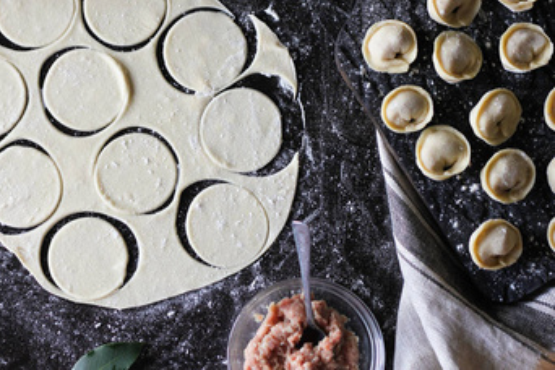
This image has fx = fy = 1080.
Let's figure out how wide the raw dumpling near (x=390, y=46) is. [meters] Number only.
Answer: 0.045
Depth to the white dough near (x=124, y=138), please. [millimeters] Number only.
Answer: 932
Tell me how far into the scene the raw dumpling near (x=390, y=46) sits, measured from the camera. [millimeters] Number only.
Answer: 884
